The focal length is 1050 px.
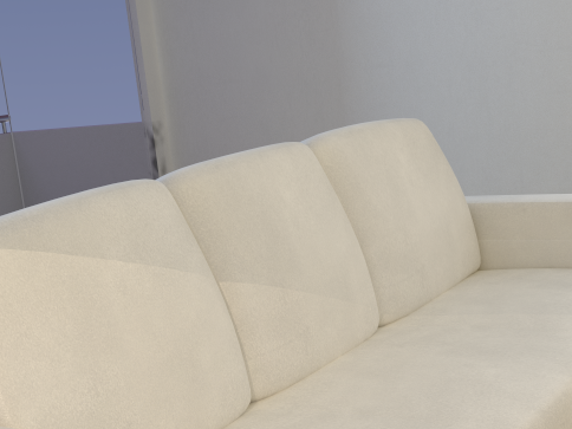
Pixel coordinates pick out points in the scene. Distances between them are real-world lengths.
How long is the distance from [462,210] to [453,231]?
117 millimetres

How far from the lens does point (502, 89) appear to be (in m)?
4.92

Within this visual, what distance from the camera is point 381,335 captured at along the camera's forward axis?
253cm

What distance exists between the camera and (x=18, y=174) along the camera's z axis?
5.07 m

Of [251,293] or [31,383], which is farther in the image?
[251,293]

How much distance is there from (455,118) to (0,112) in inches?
85.2

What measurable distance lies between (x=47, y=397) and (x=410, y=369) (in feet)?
2.77

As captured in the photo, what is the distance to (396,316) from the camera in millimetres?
2655

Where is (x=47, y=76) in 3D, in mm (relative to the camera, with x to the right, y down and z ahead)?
(-1184, -685, 5251)

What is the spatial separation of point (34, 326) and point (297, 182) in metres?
0.91

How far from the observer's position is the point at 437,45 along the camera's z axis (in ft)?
16.6

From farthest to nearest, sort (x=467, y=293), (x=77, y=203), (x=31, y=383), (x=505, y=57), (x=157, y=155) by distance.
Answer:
(x=157, y=155) > (x=505, y=57) > (x=467, y=293) > (x=77, y=203) > (x=31, y=383)

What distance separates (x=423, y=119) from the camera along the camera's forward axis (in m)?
5.15

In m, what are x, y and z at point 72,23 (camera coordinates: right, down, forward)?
(-1.09, -0.97, 5.41)

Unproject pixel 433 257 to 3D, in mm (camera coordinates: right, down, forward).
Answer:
(395, 115, 2822)

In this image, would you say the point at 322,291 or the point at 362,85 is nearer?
the point at 322,291

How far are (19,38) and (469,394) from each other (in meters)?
3.68

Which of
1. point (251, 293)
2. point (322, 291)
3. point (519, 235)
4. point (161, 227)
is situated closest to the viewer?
point (161, 227)

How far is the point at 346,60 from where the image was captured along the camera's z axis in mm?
5316

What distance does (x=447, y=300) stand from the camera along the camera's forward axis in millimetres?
2763

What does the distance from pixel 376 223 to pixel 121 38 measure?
11.2ft

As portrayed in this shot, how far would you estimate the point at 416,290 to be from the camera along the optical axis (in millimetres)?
2722

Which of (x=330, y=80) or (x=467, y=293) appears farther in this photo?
(x=330, y=80)
